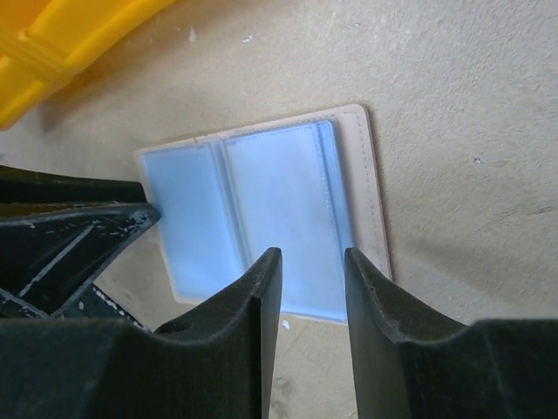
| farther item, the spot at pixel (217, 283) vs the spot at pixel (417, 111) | The spot at pixel (217, 283) |
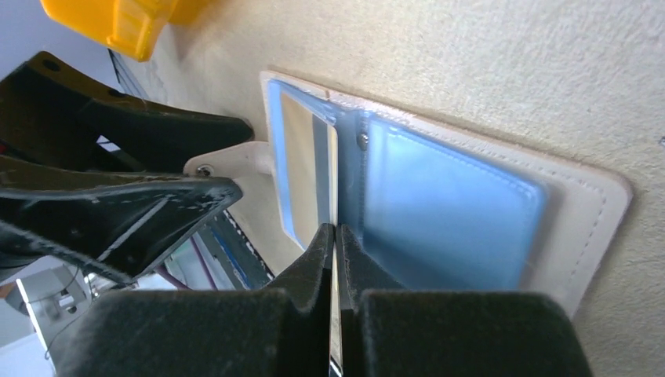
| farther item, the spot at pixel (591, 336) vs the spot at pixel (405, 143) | The spot at pixel (405, 143) |
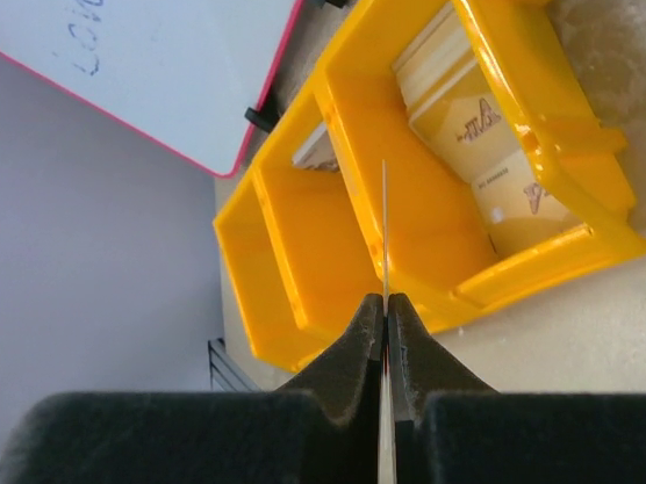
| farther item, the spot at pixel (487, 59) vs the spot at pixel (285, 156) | The spot at pixel (285, 156) |
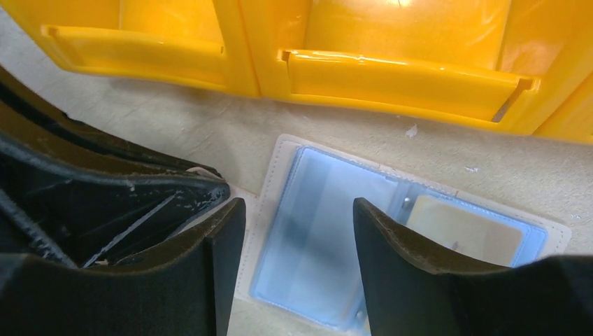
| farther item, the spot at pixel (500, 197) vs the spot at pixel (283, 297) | The spot at pixel (283, 297) |
